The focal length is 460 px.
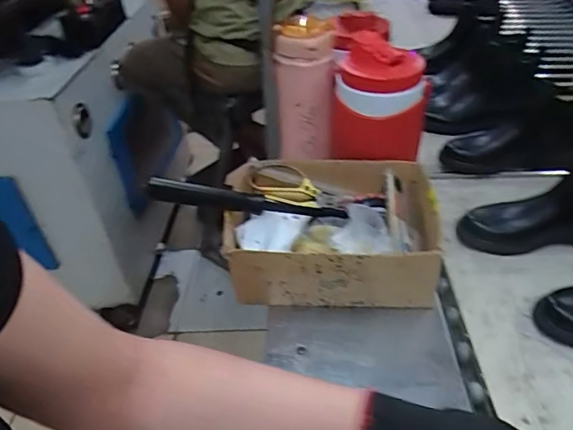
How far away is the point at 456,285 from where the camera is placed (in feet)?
2.14

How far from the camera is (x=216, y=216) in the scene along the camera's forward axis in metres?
1.78

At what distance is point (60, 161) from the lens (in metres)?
1.16

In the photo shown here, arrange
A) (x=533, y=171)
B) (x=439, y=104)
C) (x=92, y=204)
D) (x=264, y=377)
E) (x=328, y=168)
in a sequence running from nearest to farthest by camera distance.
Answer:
(x=264, y=377), (x=328, y=168), (x=533, y=171), (x=439, y=104), (x=92, y=204)

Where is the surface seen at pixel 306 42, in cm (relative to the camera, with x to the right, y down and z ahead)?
(3.0, -25.0, 67.4)

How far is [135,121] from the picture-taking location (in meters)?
1.63

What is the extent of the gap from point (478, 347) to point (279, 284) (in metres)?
0.27

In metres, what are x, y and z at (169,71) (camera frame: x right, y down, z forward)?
(-0.316, -0.390, 1.291)

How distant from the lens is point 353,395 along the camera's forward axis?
325 millimetres

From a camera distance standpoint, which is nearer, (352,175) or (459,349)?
(459,349)

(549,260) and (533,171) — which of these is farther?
(533,171)

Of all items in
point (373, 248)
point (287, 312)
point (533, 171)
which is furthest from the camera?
point (533, 171)

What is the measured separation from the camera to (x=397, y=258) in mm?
535

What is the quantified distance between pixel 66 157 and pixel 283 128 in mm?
639

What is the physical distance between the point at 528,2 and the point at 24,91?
1.63 meters

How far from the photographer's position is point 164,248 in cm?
166.2

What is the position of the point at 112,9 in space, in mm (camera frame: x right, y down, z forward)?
(-488, -578, 1353)

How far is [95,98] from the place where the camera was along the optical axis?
4.026ft

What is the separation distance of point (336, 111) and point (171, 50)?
0.68 meters

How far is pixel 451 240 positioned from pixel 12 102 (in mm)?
990

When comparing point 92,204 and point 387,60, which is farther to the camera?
point 92,204

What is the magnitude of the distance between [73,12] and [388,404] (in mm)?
1389

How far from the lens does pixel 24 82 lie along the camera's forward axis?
44.77 inches
